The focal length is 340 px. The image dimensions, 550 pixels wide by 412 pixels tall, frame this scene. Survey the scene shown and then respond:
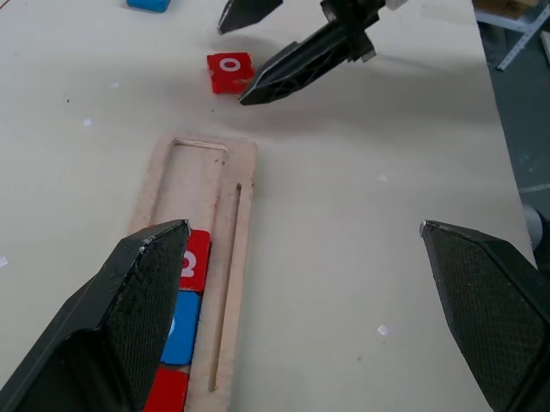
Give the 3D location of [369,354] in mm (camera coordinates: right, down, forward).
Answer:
(44, 69, 158)

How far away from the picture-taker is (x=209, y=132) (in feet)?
0.701

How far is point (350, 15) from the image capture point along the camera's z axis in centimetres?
19.6

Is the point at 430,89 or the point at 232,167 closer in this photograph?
the point at 232,167

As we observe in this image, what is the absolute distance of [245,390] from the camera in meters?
0.144

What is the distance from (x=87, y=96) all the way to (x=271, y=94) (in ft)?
0.390

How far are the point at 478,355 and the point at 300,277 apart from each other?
0.103m

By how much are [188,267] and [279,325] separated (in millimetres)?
51

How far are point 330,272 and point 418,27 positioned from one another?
261 mm

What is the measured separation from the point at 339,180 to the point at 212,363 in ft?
0.406

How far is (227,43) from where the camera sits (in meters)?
0.259

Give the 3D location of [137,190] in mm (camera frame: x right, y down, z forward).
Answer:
(-76, -9, 187)

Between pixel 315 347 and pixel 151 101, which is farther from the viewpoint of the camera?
pixel 151 101

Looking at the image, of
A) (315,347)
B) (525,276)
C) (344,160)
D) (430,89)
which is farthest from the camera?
(430,89)

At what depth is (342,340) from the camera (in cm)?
16.0

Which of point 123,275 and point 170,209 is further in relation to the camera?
point 170,209

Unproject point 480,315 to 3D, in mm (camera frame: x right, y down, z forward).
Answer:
(45, 24, 73)

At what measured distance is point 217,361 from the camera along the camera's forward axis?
0.477 ft

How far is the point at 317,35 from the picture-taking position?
0.201 meters

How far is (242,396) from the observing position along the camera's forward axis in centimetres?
14.3

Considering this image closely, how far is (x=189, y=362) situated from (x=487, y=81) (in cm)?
30.9

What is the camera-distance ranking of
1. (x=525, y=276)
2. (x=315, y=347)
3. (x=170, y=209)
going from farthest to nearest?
(x=170, y=209) → (x=315, y=347) → (x=525, y=276)

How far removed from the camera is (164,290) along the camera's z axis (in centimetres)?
8.2
